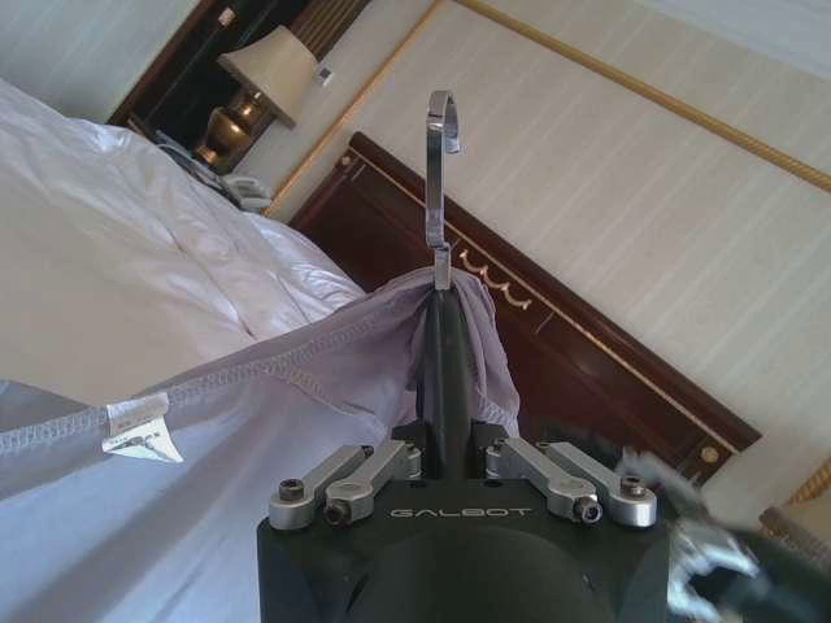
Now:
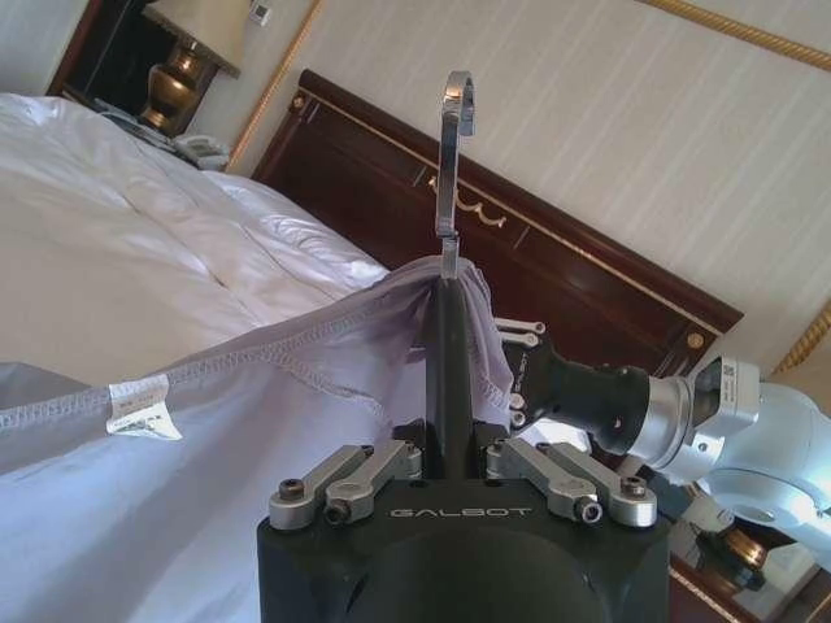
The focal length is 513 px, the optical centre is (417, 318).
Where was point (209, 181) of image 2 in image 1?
[249, 223]
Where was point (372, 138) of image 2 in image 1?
[410, 204]
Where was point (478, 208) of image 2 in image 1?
[505, 287]
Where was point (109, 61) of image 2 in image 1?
[174, 96]
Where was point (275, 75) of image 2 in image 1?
[328, 133]
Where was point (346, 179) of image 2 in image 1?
[379, 240]
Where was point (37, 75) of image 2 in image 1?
[104, 102]
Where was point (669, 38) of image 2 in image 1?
[709, 155]
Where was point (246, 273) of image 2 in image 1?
[275, 325]
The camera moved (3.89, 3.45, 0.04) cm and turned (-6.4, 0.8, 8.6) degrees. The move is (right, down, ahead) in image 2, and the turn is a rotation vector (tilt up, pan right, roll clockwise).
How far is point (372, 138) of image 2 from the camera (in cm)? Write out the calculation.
In image 1: (410, 204)
Lens distortion: small
Without the rotation = (410, 204) rotated by (6.4, -0.8, -8.6) degrees = (381, 145)
Parallax in x = 381 - 372 = 9 px, too small to triangulate
Depth ≈ 211.0 cm
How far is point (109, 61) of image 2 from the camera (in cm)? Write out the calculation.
In image 1: (174, 96)
Lens distortion: small
Without the rotation = (174, 96) rotated by (6.4, -0.8, -8.6) degrees = (115, 65)
Parallax in x = 115 - 109 = 6 px, too small to triangulate
Depth ≈ 311.2 cm
